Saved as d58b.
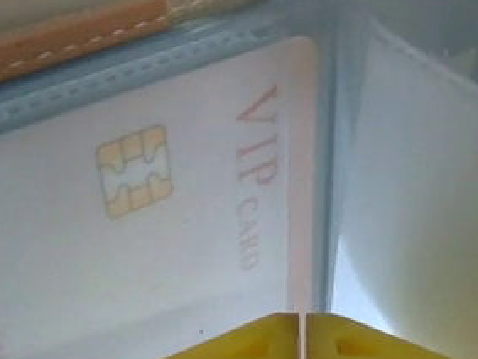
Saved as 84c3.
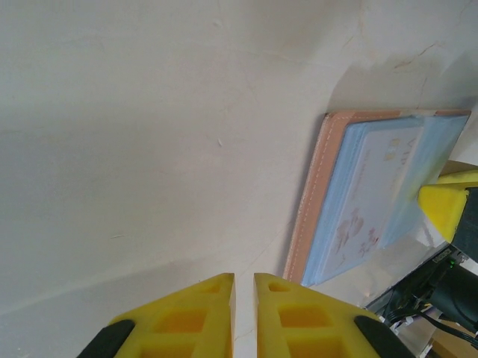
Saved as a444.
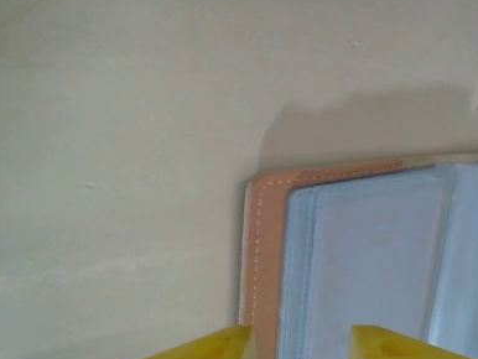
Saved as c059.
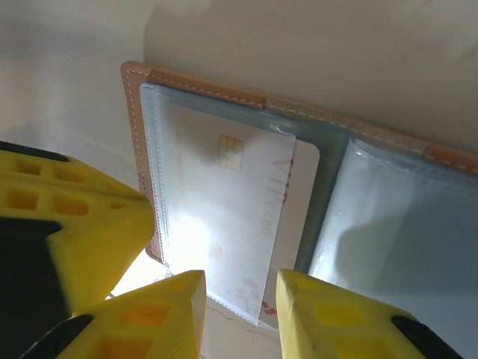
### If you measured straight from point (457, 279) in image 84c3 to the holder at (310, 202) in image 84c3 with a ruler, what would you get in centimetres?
33.0

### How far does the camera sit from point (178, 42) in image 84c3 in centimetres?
7.7

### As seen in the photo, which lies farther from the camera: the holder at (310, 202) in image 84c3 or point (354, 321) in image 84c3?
holder at (310, 202) in image 84c3

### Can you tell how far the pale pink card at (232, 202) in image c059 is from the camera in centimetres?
10.4

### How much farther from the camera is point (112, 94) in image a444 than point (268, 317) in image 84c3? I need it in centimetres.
5.3

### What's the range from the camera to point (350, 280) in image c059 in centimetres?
8.9

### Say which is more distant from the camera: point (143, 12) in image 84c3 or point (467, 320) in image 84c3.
point (467, 320) in image 84c3

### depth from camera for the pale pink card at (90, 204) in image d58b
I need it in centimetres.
8.7

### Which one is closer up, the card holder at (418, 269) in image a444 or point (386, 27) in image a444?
point (386, 27) in image a444

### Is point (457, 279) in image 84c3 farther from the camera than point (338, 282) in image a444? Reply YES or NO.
YES

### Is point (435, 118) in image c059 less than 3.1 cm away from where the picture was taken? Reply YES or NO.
NO

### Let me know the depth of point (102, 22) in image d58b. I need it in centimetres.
7.8

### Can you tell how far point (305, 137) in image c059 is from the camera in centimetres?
8.0

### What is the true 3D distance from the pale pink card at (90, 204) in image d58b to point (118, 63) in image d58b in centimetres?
1.9

